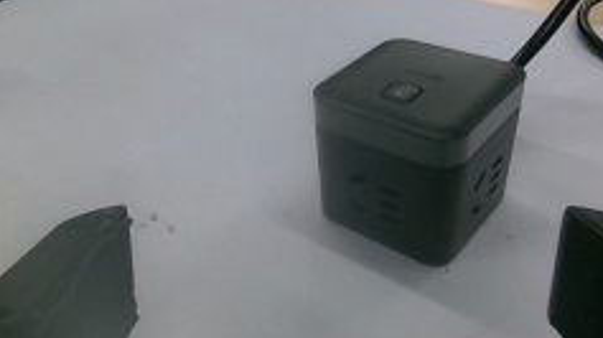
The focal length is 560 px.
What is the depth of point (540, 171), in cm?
23.9
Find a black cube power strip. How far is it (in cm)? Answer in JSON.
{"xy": [418, 105], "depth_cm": 18.1}
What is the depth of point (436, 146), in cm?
17.1
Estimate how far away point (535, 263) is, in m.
0.199
